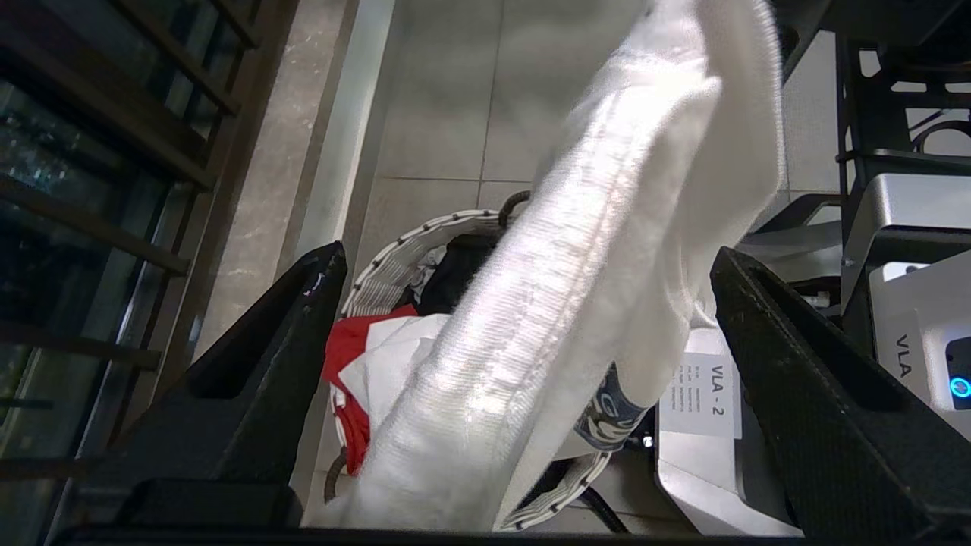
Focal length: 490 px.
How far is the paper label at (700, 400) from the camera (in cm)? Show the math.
Real size: about 9.8 cm
Edges: (698, 434), (704, 354)
Size in pixels = sqrt((704 - 698)^2 + (434 - 354)^2) = 80 px
Distance = focal length * real size / size in pixels = 490 * 9.8 / 80 = 60.0 cm
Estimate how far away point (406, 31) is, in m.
1.169
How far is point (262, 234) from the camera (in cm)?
73.0
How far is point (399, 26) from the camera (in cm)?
113.7
